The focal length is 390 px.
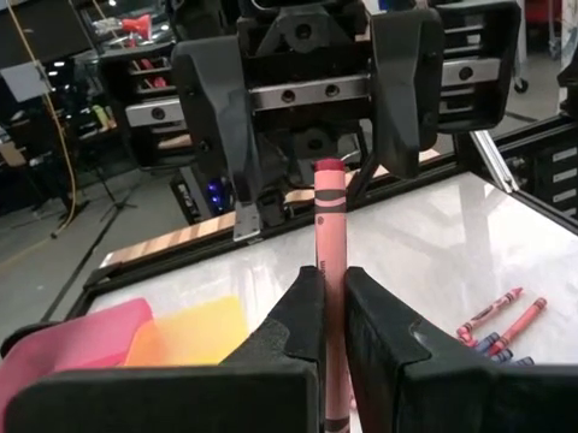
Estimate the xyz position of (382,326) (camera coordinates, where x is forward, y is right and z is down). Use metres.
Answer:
(0.070, 0.017, 0.020)

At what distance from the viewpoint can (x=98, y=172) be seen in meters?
3.642

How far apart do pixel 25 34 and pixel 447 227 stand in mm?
3933

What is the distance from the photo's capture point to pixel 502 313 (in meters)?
0.400

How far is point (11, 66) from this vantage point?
3286mm

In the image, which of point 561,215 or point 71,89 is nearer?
point 561,215

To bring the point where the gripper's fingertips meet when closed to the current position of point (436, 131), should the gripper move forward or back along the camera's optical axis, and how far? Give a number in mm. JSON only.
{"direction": "forward", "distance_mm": 82}

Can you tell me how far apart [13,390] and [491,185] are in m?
0.758

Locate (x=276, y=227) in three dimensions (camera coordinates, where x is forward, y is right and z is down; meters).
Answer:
(0.715, -0.023, 0.021)

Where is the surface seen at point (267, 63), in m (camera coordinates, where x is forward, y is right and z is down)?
(0.199, -0.011, -0.078)

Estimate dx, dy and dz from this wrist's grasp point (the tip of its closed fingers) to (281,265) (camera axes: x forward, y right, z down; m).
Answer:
(0.515, -0.025, 0.058)

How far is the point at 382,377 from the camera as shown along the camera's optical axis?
0.066 metres

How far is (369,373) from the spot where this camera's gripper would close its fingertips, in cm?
3.7

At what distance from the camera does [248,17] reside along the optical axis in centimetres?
20.5

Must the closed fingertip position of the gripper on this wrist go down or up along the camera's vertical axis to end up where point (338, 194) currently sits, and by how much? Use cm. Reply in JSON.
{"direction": "up", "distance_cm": 2.6}

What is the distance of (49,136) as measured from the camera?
3.312m

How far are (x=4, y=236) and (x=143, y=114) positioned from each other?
14.912ft

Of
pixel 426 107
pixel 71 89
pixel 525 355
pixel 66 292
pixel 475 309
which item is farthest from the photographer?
pixel 71 89

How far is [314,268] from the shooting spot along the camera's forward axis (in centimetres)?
10.4

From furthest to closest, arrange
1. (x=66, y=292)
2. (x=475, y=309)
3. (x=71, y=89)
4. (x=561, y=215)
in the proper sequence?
1. (x=71, y=89)
2. (x=66, y=292)
3. (x=561, y=215)
4. (x=475, y=309)

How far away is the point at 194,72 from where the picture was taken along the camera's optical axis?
17.6 cm

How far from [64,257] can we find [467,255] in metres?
3.230

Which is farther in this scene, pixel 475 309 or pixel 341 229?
pixel 475 309

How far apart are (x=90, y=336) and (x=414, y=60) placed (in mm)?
536

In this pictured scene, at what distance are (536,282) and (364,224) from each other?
0.961 ft

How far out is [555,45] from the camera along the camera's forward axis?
11.189ft
